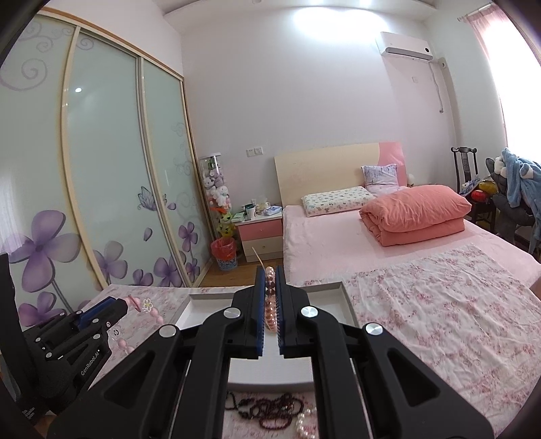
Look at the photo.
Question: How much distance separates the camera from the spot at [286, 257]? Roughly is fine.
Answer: 1.3 meters

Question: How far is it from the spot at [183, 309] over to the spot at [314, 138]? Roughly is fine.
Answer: 2.1 meters

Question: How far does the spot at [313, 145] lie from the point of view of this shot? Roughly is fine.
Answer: 2.1 meters

